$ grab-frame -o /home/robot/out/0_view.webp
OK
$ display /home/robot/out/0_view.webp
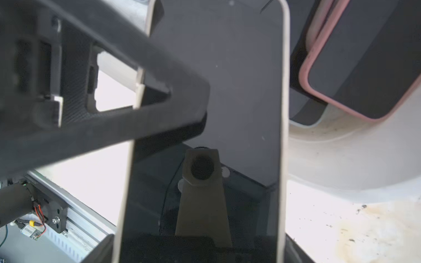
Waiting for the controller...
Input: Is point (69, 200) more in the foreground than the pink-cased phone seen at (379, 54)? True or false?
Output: false
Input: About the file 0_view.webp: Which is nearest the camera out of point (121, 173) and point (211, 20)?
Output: point (211, 20)
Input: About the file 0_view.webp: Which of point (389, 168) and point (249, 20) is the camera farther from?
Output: point (389, 168)
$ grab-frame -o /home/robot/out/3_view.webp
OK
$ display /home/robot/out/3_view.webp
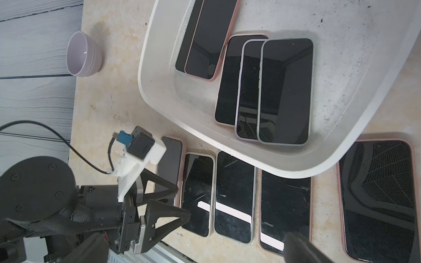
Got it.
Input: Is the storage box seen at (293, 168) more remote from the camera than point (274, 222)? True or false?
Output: false
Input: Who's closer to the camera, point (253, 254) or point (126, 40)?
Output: point (253, 254)
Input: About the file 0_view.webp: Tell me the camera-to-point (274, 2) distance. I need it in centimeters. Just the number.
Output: 9.3
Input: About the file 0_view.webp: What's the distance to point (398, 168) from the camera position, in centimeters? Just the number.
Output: 11.0
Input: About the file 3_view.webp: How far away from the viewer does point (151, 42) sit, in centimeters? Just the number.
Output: 36.8
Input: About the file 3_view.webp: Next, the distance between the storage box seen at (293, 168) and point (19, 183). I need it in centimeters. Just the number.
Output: 29.0
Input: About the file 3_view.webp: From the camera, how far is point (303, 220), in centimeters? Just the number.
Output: 29.0
